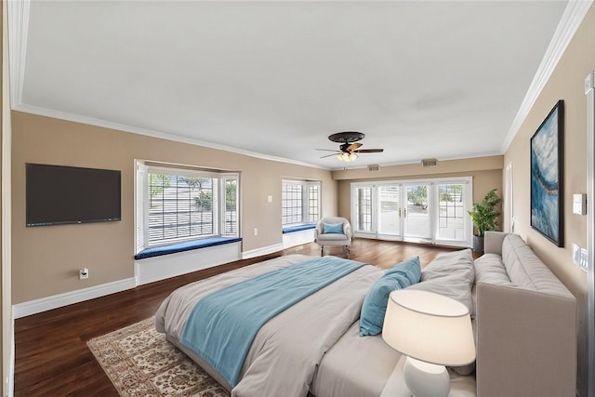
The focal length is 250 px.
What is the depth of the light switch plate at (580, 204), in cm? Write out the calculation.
Edge pixels: (579, 193), (579, 215)
Physical size ~ 11.4 cm
Apparent size = 215 - 193 = 22 px
Depth = focal length * physical size / apparent size = 250 * 11.4 / 22 = 129.5 cm
